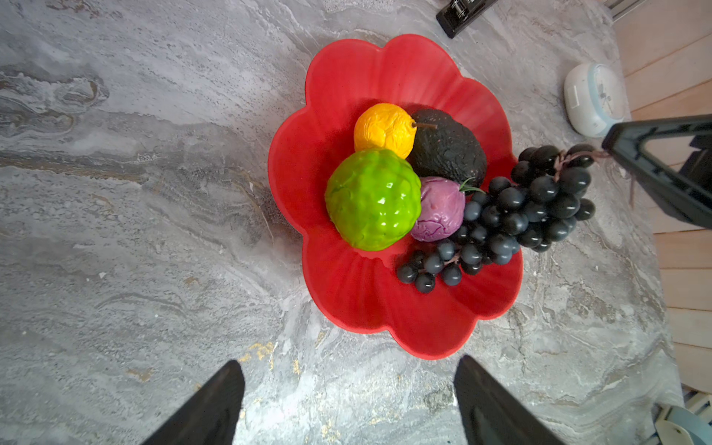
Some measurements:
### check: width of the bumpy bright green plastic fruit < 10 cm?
Yes.

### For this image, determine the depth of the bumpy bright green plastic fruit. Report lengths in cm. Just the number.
17.1

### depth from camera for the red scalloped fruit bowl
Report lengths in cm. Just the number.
21.1

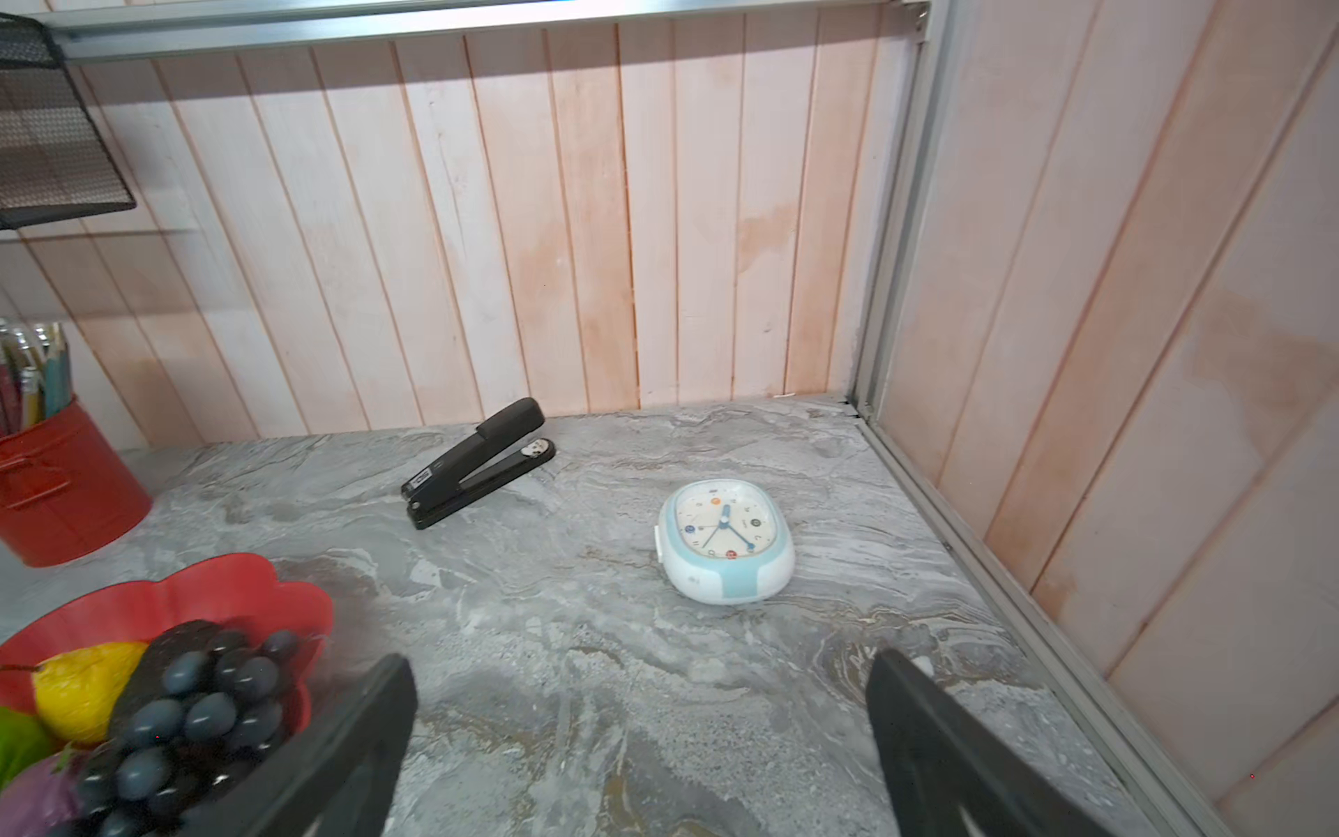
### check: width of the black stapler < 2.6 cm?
No.

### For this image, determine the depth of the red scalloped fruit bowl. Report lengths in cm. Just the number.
33.0

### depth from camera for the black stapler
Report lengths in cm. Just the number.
42.7

